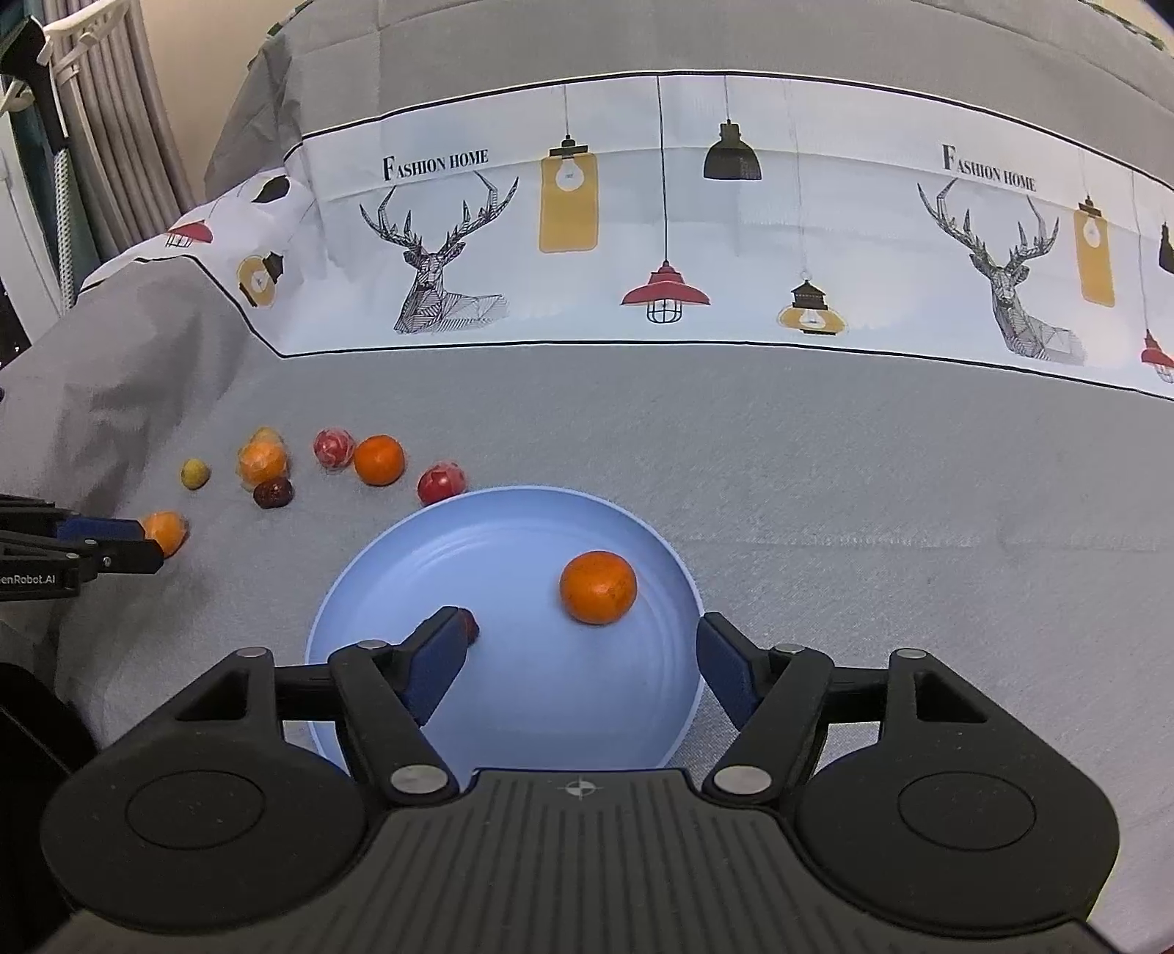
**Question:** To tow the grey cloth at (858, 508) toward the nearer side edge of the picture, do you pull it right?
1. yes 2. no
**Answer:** 1. yes

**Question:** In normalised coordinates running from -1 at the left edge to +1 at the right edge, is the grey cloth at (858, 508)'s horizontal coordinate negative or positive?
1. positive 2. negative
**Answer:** 1. positive

